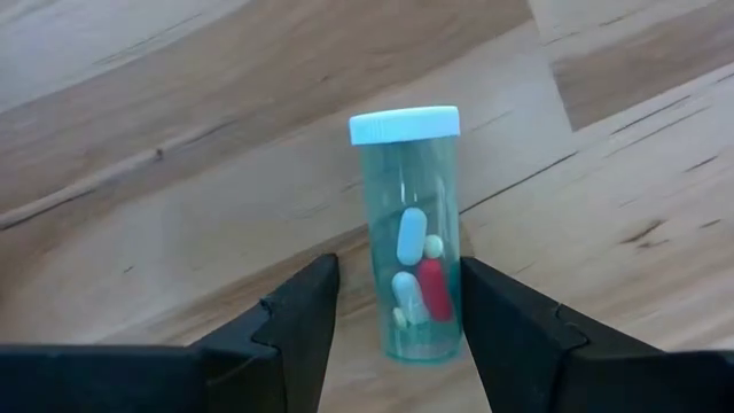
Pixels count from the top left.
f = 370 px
Query: How long is the pale green pill bottle seen at column 410, row 230, measured along its longest visible side in centimeters? Roughly is fine. Answer in JSON.
Result: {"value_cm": 7}
Query: Measure the straight-line distance from the table seen at column 172, row 172 to the pale green pill bottle seen at column 410, row 230. Answer in centimeters. Roughly is fine. Answer in JSON.
Result: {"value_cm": 8}
Query: Planning a pinch grasp: is the pale green pill bottle seen at column 410, row 230 narrower than the 6 centimetres finger gap? Answer in JSON.
Result: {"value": true}
